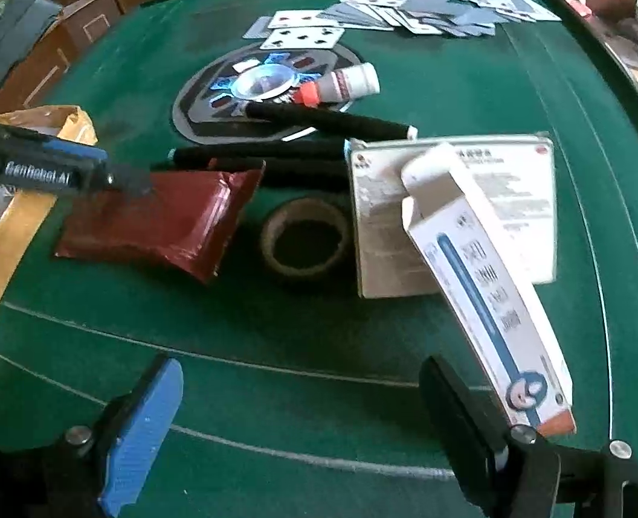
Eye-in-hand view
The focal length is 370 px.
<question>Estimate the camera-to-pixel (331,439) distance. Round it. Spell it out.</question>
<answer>Seven inches</answer>
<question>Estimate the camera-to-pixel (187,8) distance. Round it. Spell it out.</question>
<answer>Twenty-one inches</answer>
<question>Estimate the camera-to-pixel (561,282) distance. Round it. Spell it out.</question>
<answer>Eight inches</answer>
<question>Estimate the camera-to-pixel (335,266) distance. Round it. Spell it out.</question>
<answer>Eight inches</answer>
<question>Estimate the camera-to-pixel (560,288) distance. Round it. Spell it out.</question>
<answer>Eight inches</answer>
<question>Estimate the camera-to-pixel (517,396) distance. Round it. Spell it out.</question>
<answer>Six inches</answer>
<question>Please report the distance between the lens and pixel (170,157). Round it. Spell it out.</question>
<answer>Eleven inches</answer>
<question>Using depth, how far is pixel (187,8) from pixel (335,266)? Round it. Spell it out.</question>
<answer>Twenty-four inches</answer>
